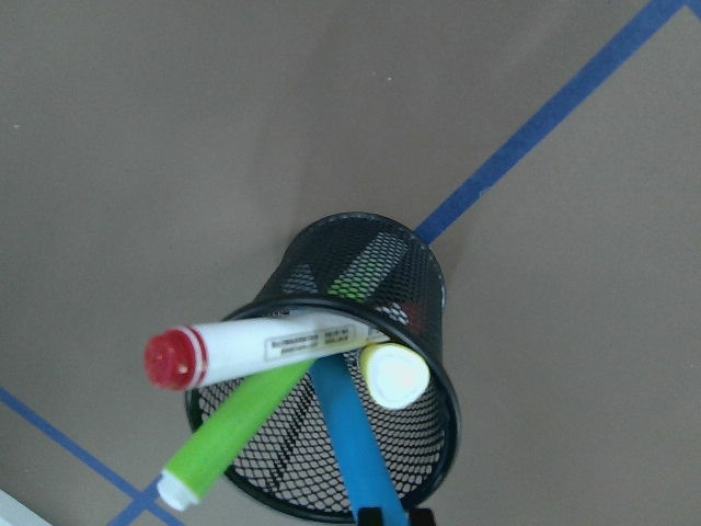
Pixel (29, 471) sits 13.4 inches from the camera.
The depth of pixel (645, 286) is 8.8 inches.
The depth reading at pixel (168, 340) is 4.7 inches.
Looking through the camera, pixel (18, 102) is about 9.4 inches away.
